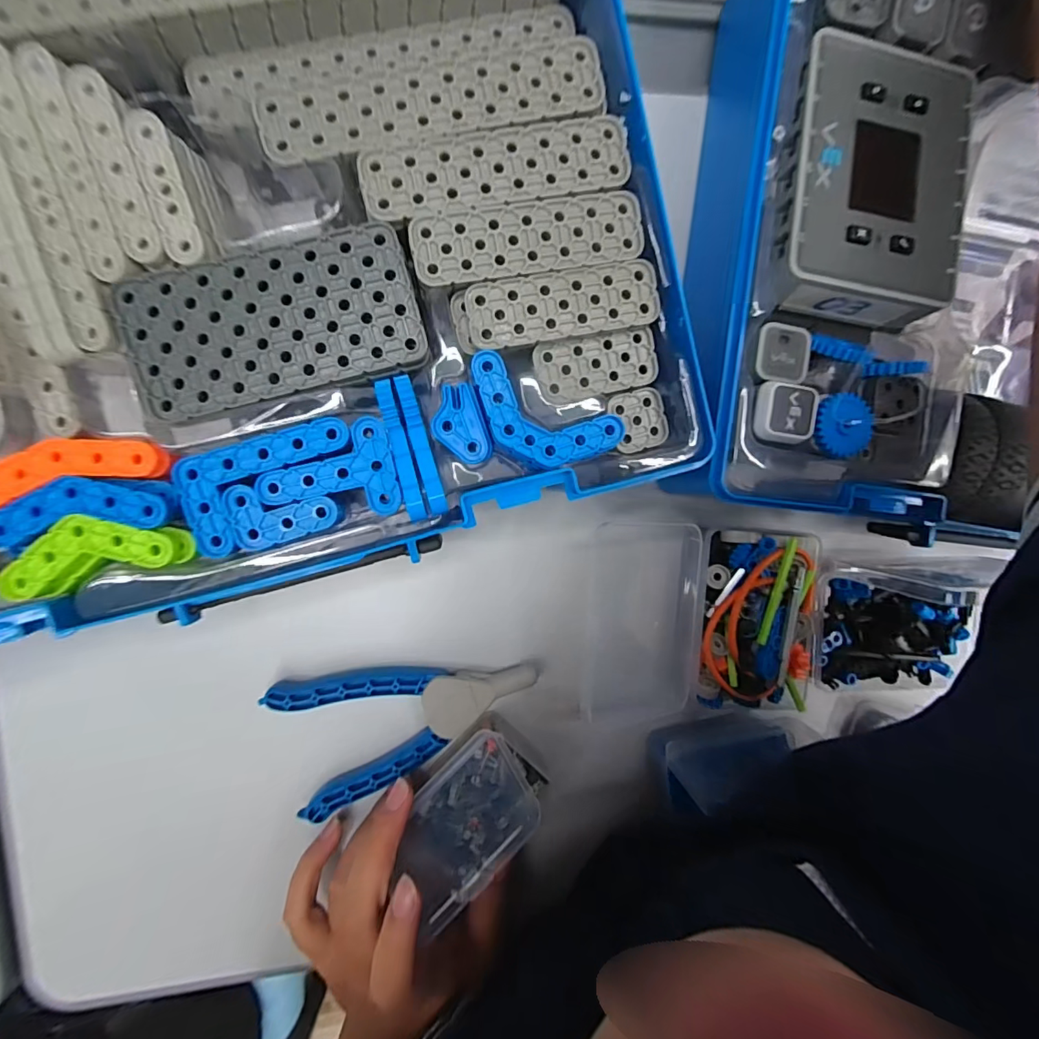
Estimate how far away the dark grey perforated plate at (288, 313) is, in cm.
17.4
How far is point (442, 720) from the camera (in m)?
0.24
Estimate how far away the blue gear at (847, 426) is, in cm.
20.2
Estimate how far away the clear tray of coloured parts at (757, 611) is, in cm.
25.8
